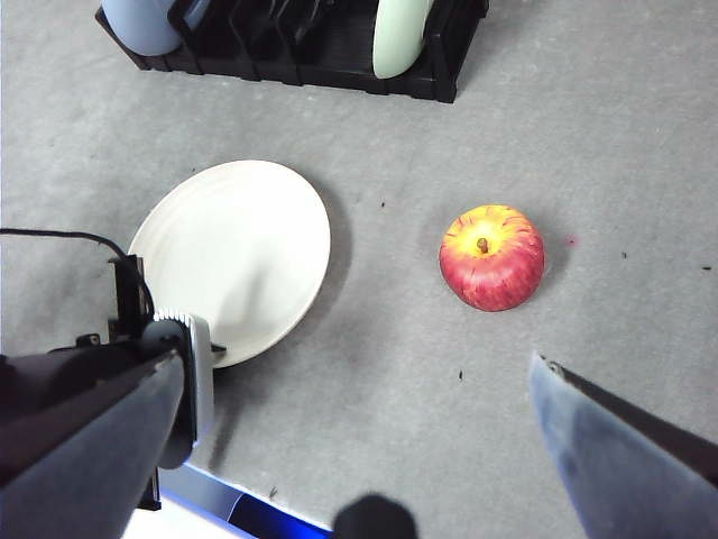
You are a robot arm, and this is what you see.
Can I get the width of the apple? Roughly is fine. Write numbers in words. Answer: Seventy-two millimetres
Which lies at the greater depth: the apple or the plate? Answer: The plate
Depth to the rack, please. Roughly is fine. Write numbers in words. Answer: Five hundred twenty-eight millimetres
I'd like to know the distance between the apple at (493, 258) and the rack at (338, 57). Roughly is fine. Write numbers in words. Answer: Three hundred ten millimetres
